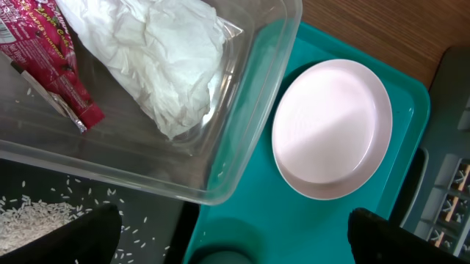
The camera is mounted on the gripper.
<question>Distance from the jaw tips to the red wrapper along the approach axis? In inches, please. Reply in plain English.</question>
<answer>Estimated 5.3 inches.</answer>
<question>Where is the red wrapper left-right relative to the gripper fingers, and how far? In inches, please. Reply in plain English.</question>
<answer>Approximately 6.4 inches left.</answer>
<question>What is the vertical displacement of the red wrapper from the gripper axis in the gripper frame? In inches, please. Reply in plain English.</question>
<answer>2.1 inches up.</answer>
